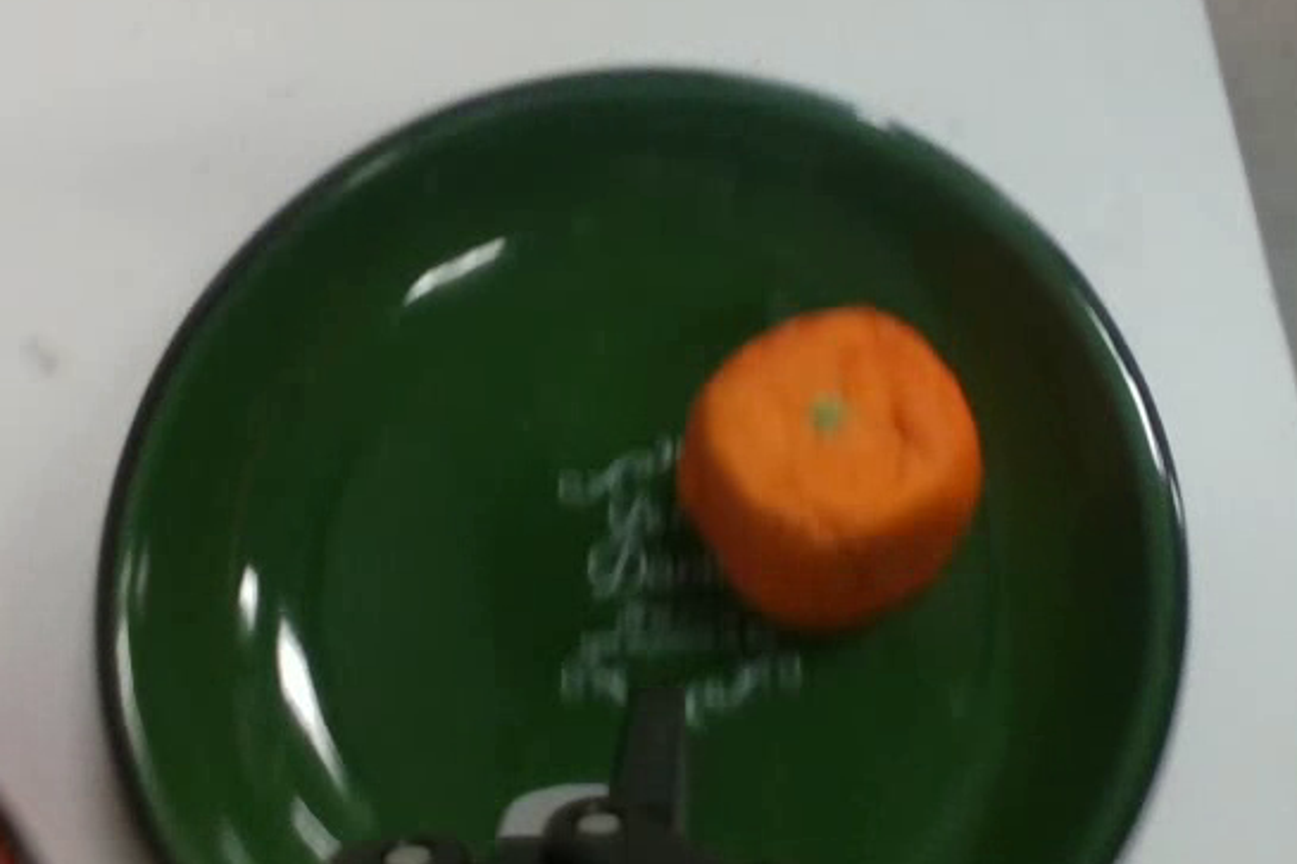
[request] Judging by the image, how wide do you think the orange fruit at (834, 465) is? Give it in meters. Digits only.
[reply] 0.063
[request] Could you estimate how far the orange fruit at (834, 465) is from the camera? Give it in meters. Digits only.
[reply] 0.295
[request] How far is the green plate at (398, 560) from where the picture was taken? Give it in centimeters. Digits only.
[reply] 32.1
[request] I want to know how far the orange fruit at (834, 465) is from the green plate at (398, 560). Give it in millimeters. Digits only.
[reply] 101
